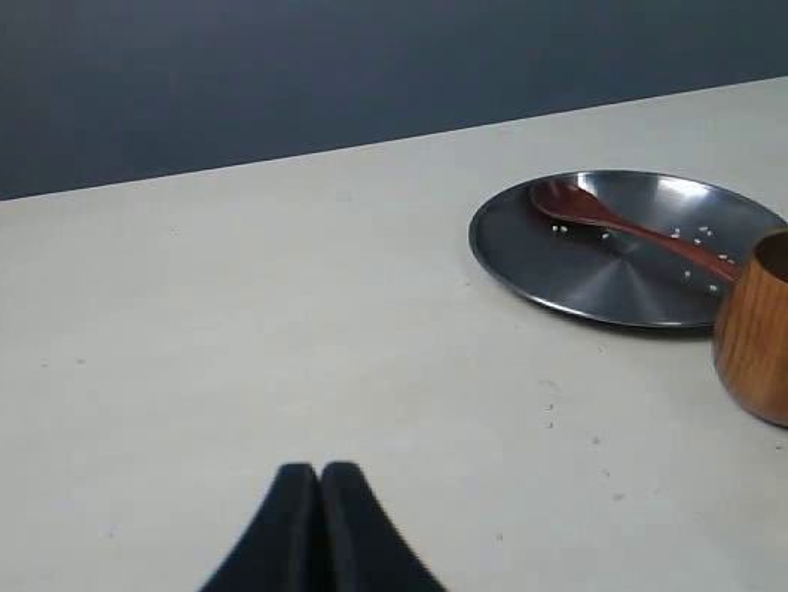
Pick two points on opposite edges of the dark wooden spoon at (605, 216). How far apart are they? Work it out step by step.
True size ≈ 14.6 cm
Edge pixels: (532, 189), (728, 261)
Apparent size = √((728 − 532)² + (261 − 189)²) = 209 px
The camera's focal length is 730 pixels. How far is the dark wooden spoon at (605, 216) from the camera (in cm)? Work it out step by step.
Depth = focal length × true size / apparent size = 730 × 14.6 / 209 = 51.0 cm
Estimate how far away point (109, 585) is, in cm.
31.0
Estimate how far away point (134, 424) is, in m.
0.391
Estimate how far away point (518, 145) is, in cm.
65.7
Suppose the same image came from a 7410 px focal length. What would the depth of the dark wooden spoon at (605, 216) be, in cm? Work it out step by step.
Depth = focal length × true size / apparent size = 7410 × 14.6 / 209 = 517.6 cm
